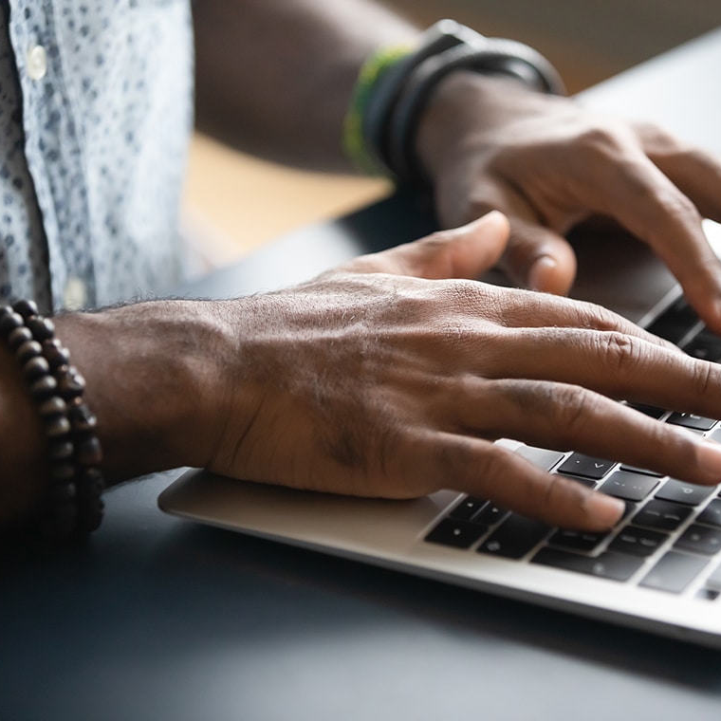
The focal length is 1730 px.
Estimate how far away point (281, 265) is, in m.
0.77
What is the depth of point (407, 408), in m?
0.59
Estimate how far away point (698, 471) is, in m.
0.56
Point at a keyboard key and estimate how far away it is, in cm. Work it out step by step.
Position in the image: (590, 564)
Edge pixels: (532, 558), (638, 568)
Size in the image = √((638 - 532)² + (568 - 558)²) = 106 px
Actual size ≈ 3.3 cm
Distance from the camera = focal length · actual size / size in the image = 1730 · 3.3 / 106 = 53.9 cm
